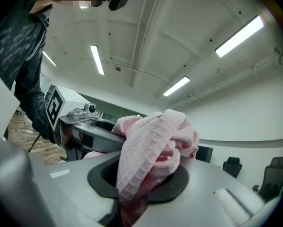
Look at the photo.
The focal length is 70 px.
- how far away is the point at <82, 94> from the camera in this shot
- About 2.96m
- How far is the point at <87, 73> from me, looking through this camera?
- About 3.06m
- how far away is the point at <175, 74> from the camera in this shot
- About 2.27m
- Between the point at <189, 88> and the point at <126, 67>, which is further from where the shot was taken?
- The point at <189, 88>
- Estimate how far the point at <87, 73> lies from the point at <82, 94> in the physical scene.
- About 1.27m
